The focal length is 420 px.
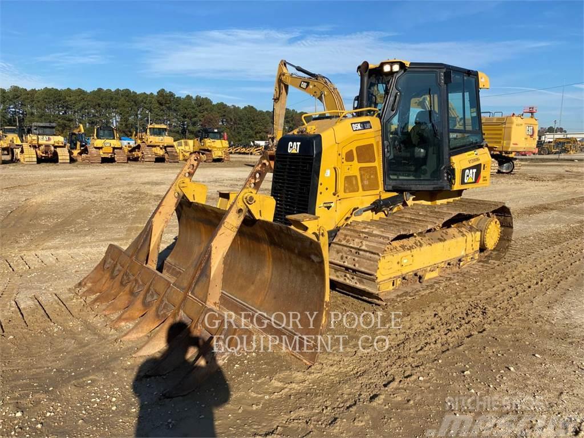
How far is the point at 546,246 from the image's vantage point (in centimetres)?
789

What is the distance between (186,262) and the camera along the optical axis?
5629 mm

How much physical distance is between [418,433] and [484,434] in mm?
462

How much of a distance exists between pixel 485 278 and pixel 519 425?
11.0 ft

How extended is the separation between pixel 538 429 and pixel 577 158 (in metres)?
46.6

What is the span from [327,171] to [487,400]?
109 inches

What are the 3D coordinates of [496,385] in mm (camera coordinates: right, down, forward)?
(1680, 1366, 3430)

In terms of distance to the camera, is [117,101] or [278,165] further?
[117,101]

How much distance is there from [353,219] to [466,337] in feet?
5.97

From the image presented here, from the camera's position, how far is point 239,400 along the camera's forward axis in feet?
10.6

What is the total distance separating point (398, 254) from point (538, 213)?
8.91 metres

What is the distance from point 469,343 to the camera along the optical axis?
4129mm

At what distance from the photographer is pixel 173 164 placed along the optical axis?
95.9 ft

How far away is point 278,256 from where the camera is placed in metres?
4.47

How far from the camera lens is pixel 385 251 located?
466cm

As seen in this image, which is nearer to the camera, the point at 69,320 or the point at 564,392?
the point at 564,392

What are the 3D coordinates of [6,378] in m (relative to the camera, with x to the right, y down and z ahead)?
(-2.38, 1.33, 3.48)

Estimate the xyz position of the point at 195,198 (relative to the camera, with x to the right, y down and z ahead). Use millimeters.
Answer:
(-1237, -259, 5344)

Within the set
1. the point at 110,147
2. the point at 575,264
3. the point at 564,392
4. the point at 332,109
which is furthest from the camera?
the point at 110,147

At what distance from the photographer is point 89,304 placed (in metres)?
4.88

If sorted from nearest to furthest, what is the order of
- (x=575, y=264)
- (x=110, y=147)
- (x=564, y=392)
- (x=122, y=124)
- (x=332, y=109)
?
(x=564, y=392), (x=575, y=264), (x=332, y=109), (x=110, y=147), (x=122, y=124)

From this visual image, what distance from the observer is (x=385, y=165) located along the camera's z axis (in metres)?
5.31
